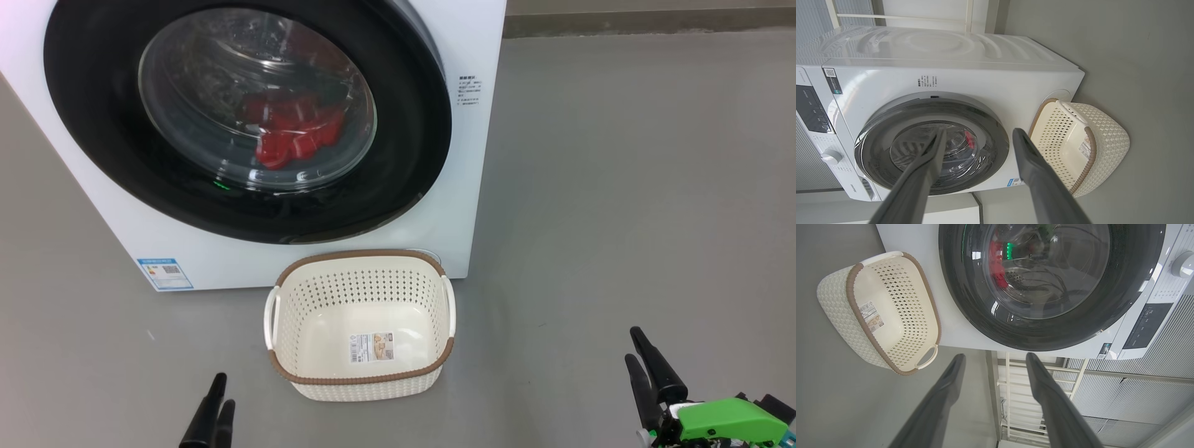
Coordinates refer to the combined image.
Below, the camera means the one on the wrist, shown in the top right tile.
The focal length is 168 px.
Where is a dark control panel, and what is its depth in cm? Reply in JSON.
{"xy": [805, 107], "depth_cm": 42.2}
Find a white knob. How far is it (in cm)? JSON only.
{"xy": [830, 157], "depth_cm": 51.9}
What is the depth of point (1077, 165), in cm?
57.5
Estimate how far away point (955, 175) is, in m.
0.682
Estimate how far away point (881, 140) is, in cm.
48.1
